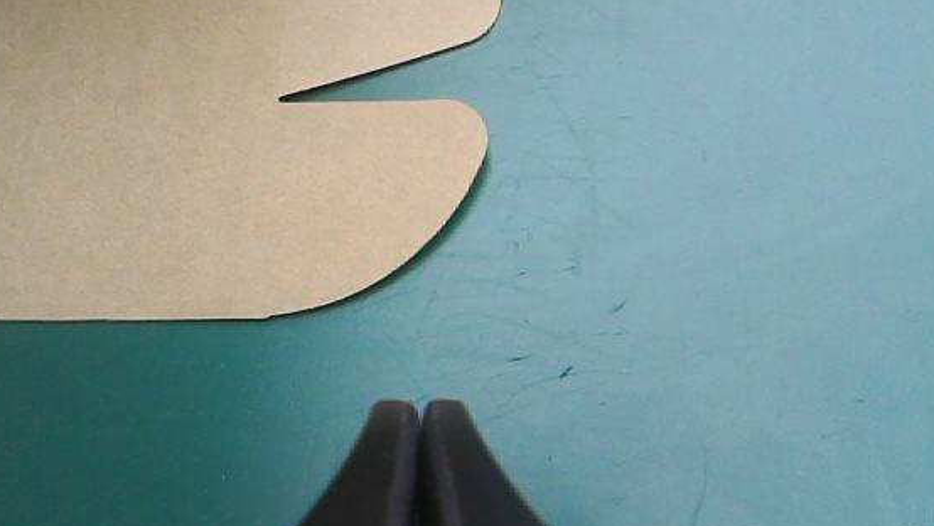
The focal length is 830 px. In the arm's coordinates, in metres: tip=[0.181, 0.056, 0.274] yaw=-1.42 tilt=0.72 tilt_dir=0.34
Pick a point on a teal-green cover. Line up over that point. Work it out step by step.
Teal-green cover: pixel (680, 213)
Going straight down, the gripper lands at: (494, 509)
Offset right in the image ≈ 0.076 m
Offset up in the image ≈ 0.112 m
Image right, in the arm's axes = (cos(yaw), sin(yaw)) = (cos(-1.42), sin(-1.42)) = (0.150, -0.989)
Image up, in the arm's axes = (-sin(yaw), cos(yaw)) = (0.989, 0.150)
Move = offset right × image right + offset up × image up = 0.076 × (0.150, -0.989) + 0.112 × (0.989, 0.150) = (0.122, -0.058) m
Target = tip + move = (0.181, 0.056) + (0.122, -0.058) = (0.303, -0.002) m
Distance to move = √(0.122² + (-0.058)²) = 0.135 m
Already lined up (within 0.02 m)? 0.135 ≥ 0.02, so no
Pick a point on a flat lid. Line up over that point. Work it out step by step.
Flat lid: pixel (125, 96)
Going straight down, the gripper lands at: (494, 509)
Offset right in the image ≈ -0.164 m
Offset up in the image ≈ 0.179 m
Image right, in the arm's axes = (cos(yaw), sin(yaw)) = (cos(-1.42), sin(-1.42)) = (0.150, -0.989)
Image up, in the arm's axes = (-sin(yaw), cos(yaw)) = (0.989, 0.150)
Move = offset right × image right + offset up × image up = -0.164 × (0.150, -0.989) + 0.179 × (0.989, 0.150) = (0.152, 0.189) m
Target = tip + move = (0.181, 0.056) + (0.152, 0.189) = (0.333, 0.245) m
Distance to move = √(0.152² + 0.189²) = 0.243 m
Already lined up (within 0.02 m)? 0.243 ≥ 0.02, so no
